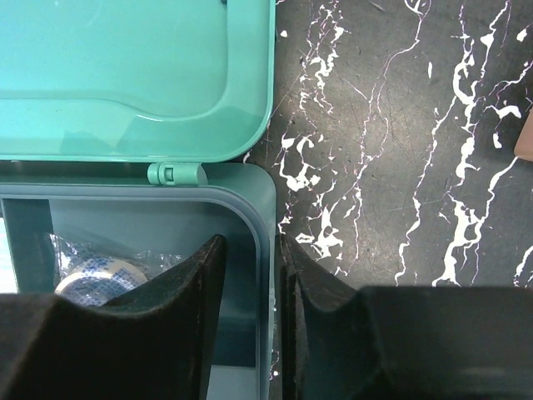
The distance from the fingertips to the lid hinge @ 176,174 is 48 millimetres.
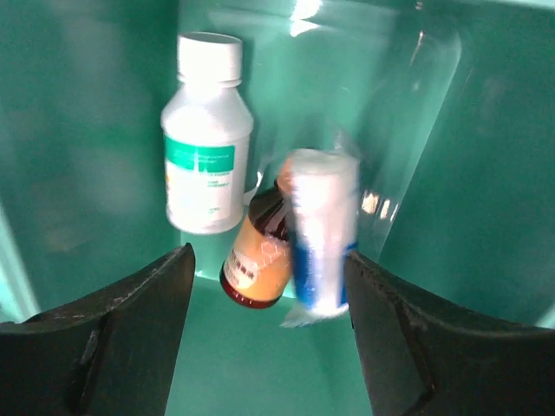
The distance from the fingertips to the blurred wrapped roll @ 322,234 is 25 millimetres.
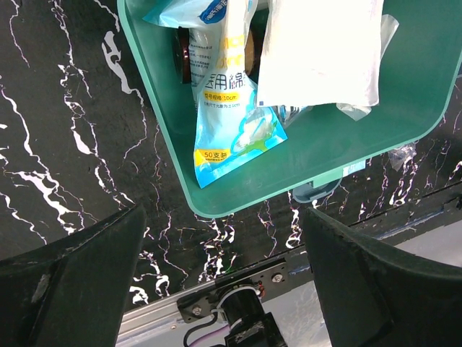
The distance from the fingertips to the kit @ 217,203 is 63 millimetres.
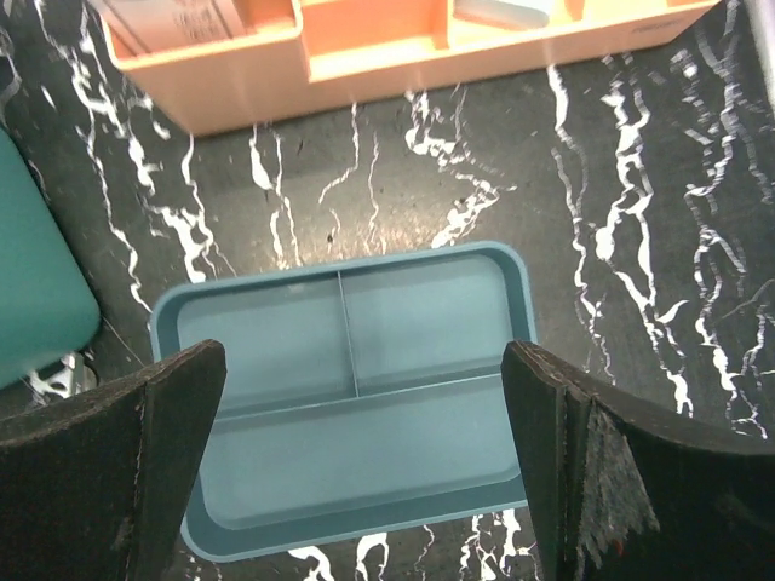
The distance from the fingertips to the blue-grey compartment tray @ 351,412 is 158 millimetres.
